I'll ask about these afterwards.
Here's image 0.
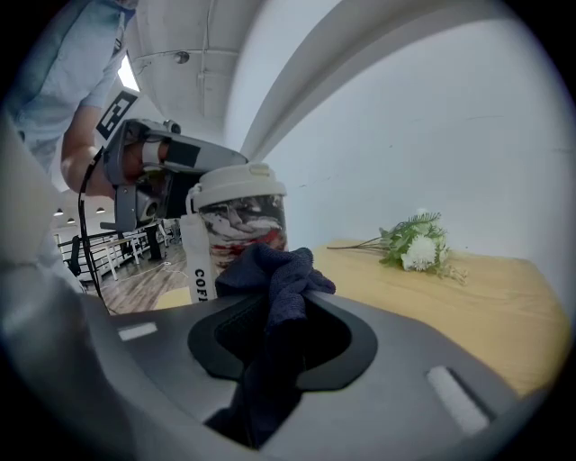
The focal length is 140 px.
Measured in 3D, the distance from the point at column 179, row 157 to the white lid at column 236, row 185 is 6.5 cm.
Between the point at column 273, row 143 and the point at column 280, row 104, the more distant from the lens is the point at column 273, row 143.
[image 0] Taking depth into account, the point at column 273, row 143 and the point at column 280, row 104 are 30.3 cm apart.
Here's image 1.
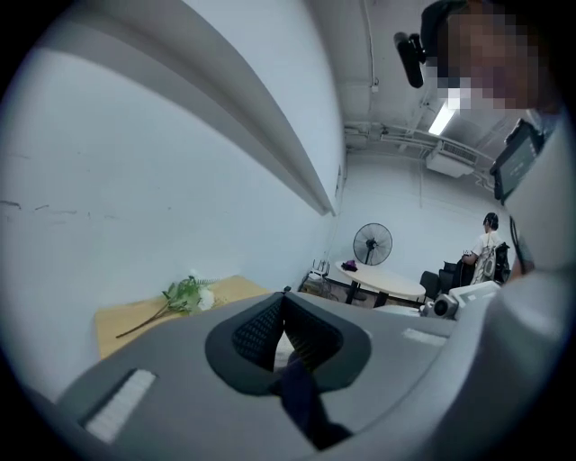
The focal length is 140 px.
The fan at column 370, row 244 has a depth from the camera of 221.6 cm.
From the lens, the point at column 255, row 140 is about 56.6 cm away.
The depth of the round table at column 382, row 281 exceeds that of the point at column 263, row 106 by 55.3 cm.
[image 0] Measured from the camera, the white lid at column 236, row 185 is 9.2 cm away.
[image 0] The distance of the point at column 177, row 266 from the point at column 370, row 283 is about 316.2 cm.
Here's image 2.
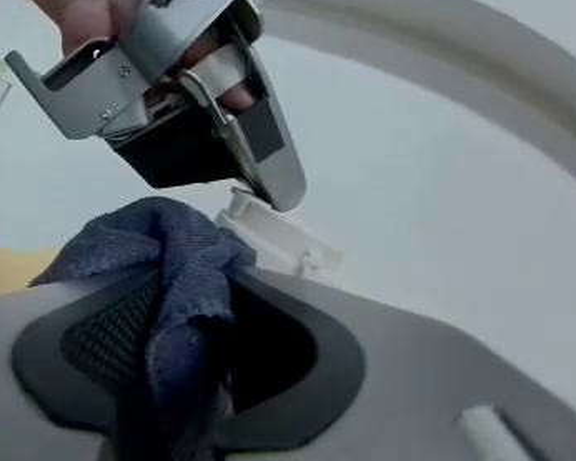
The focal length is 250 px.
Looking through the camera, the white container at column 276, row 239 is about 15.1 cm away.
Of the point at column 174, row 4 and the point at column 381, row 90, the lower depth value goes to the point at column 174, row 4.
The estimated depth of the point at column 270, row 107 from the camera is 11.7 cm.
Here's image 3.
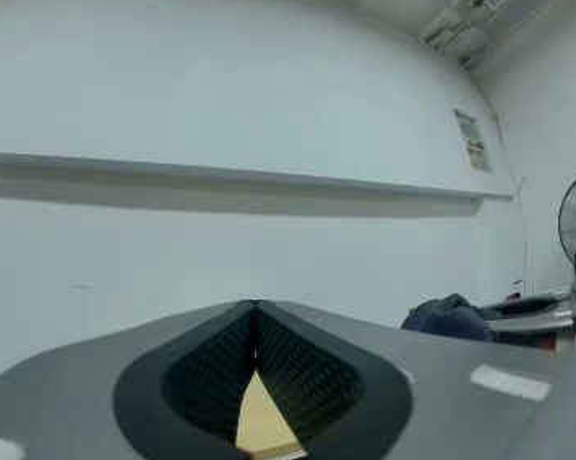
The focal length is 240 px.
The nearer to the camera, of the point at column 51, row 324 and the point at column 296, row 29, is the point at column 51, row 324.
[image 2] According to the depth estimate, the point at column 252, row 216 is 15.0 cm from the camera.
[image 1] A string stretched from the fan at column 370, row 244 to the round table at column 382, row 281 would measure 144.4 cm.
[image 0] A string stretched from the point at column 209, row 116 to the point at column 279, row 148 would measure 305.0 cm.
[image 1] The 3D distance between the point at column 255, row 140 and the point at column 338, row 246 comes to 256.8 cm.
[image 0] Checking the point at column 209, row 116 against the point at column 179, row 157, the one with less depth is the point at column 179, row 157.
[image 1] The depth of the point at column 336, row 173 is 183.0 cm.
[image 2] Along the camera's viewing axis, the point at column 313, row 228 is 57.8 cm out.
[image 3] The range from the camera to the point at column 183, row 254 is 97.4 cm.
